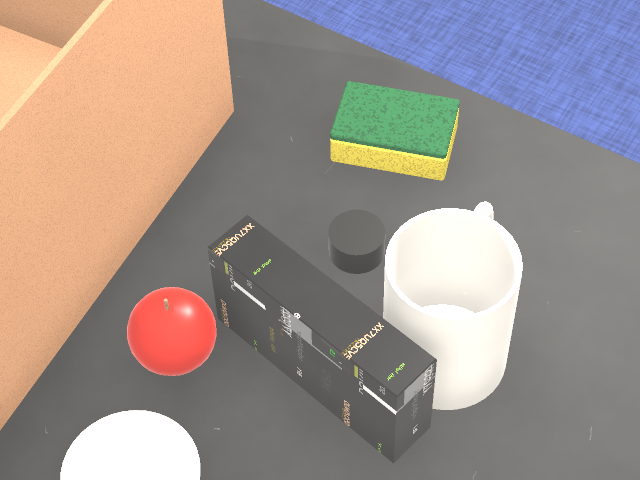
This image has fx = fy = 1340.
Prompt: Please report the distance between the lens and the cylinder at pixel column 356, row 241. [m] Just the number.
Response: 0.950

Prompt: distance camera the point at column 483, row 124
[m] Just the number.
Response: 1.044

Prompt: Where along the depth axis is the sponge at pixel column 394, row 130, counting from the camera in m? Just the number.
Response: 1.000

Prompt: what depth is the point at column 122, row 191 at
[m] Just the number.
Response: 0.928

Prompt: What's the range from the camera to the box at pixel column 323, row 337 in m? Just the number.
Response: 0.827

